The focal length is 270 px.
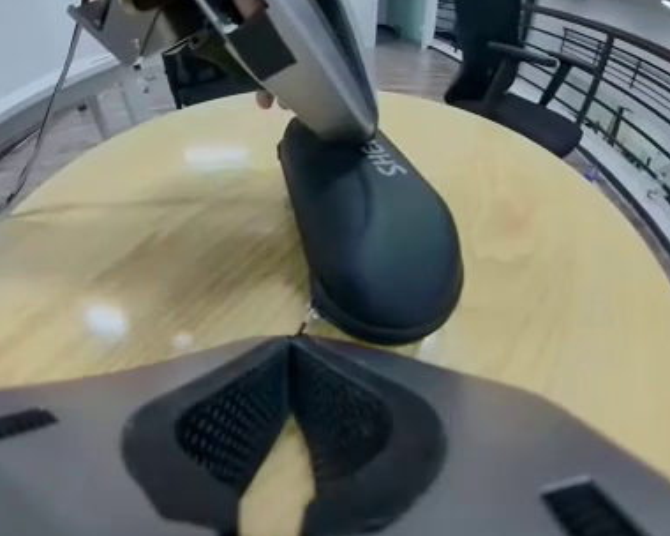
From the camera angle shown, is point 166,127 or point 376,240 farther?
point 166,127

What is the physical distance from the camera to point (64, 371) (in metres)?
0.10

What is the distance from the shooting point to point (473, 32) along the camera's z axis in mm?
773

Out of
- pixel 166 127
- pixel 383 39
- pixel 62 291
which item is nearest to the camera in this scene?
pixel 62 291

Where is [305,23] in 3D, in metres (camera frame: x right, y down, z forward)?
(-0.007, -0.084, 0.068)

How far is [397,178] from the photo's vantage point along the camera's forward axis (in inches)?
4.54

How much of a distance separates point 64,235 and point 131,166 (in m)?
0.09

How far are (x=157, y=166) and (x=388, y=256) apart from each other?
0.738ft

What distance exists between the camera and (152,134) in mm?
233

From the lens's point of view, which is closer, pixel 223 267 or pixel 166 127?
pixel 223 267

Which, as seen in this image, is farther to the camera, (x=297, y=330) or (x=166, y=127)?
(x=166, y=127)

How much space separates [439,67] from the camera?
9.695ft

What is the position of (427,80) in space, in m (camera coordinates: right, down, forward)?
(1.162, -2.084, 2.562)

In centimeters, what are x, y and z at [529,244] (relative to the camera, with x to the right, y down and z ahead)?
(14.0, -1.1, 17.7)

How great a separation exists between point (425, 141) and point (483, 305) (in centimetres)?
17.3

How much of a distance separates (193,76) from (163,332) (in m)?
1.51

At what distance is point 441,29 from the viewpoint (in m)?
3.51

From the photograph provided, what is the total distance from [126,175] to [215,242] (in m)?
0.14

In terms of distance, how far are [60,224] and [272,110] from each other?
255 millimetres

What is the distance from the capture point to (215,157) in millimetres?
213

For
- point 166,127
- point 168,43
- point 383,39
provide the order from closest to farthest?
point 168,43, point 166,127, point 383,39

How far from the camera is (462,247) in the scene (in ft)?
0.57

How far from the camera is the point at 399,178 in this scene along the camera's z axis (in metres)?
0.12
